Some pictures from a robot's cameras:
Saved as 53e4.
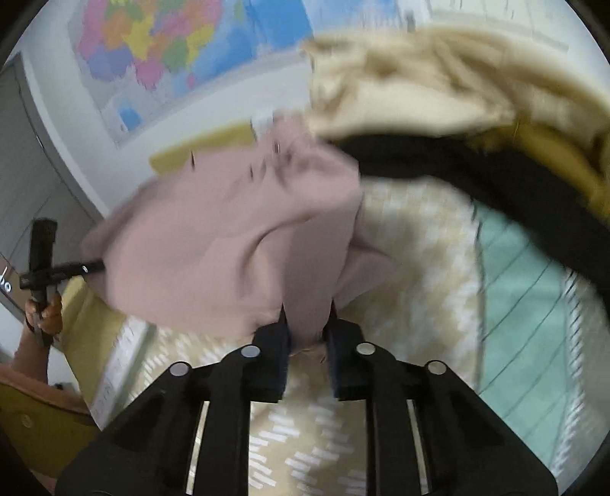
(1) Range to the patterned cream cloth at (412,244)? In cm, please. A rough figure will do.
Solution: 16cm
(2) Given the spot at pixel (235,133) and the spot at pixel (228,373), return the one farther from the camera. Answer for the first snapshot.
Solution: the spot at pixel (235,133)
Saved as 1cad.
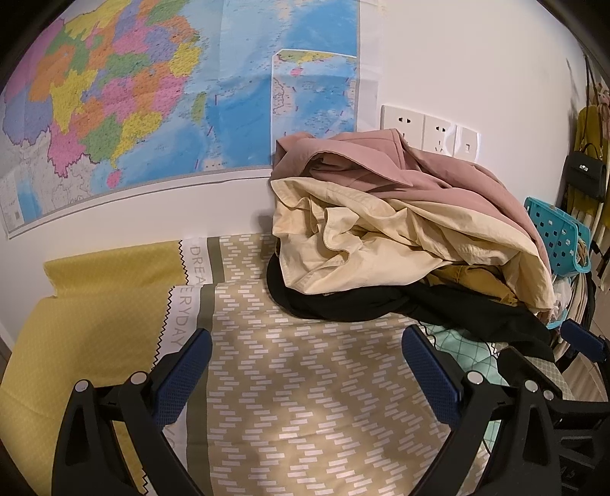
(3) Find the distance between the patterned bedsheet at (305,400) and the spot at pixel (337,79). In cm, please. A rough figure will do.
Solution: 46cm
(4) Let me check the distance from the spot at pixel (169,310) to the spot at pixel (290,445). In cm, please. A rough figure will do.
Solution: 26cm
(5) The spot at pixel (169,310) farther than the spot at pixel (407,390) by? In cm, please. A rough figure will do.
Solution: 10cm
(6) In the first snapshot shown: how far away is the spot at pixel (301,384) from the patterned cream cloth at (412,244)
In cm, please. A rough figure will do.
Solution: 12cm
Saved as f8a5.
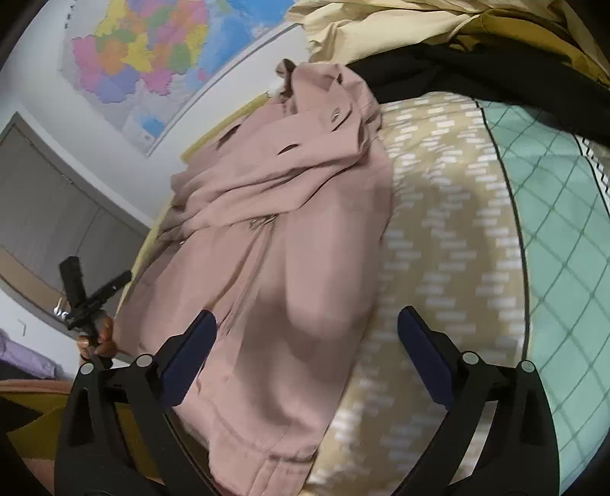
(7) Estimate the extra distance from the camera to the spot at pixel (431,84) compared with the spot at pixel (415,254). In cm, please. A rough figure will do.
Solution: 4cm
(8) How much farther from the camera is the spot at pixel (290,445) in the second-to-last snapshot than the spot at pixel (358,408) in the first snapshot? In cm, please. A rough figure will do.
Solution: 6cm
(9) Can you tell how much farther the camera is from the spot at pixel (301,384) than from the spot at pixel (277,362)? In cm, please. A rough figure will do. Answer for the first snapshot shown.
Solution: 5cm
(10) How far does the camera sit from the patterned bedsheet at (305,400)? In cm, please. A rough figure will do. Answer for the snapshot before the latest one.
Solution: 21cm
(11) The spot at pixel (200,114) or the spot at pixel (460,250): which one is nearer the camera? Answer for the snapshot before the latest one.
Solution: the spot at pixel (460,250)
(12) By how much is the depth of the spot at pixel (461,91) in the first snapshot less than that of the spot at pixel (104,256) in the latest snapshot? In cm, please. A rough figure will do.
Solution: 93cm
